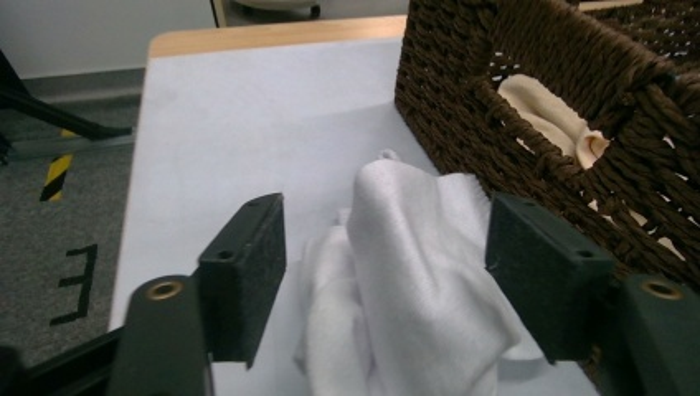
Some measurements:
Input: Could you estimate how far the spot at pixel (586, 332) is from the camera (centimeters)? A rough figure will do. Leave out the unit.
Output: 7
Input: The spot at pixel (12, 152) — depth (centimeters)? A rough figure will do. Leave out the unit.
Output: 109
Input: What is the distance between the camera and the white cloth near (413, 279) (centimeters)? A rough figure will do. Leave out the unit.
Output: 11
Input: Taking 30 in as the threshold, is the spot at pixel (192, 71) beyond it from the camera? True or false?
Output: false
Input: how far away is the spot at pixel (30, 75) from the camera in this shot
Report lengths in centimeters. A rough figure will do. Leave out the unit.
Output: 123
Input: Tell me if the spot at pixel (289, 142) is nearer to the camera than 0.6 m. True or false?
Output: true
